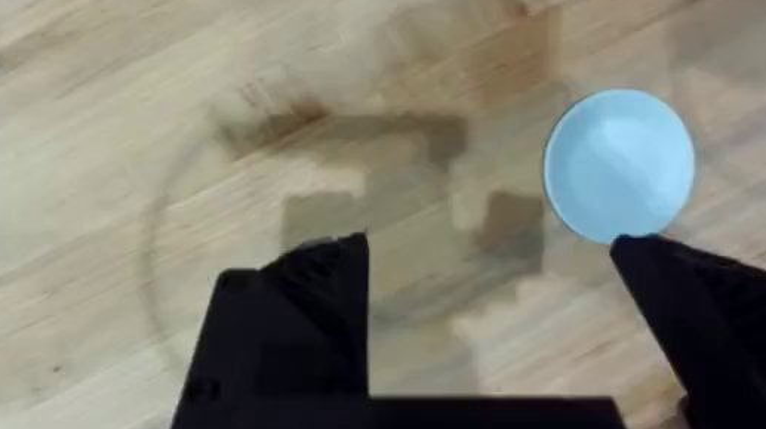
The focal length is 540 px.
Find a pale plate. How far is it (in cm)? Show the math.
Position in the image: (620, 166)
Edges: (542, 180), (693, 148)
Span in the image = sqrt((693 - 542)^2 + (180 - 148)^2) = 154 px
Actual span ≈ 11.6 cm
Depth = focal length * actual span / span in the image = 540 * 11.6 / 154 = 40.7 cm
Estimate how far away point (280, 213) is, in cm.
38.7
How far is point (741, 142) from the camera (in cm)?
41.1
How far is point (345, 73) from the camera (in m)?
0.385
